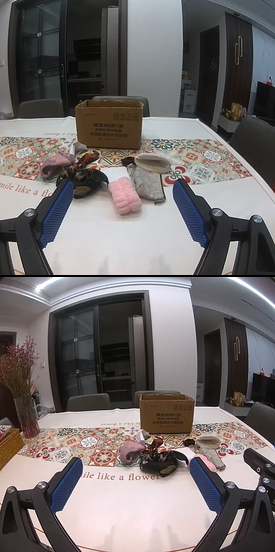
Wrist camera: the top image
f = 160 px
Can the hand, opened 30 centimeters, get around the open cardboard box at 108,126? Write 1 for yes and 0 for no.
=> 1
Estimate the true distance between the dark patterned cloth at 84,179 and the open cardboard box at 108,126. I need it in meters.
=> 0.221 meters
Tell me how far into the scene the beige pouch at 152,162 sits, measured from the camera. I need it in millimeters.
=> 445 millimeters
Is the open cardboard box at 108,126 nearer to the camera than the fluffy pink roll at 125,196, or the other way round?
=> the fluffy pink roll
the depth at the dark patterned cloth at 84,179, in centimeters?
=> 37.4 centimeters
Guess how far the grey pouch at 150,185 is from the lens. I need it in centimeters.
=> 37.6 centimeters
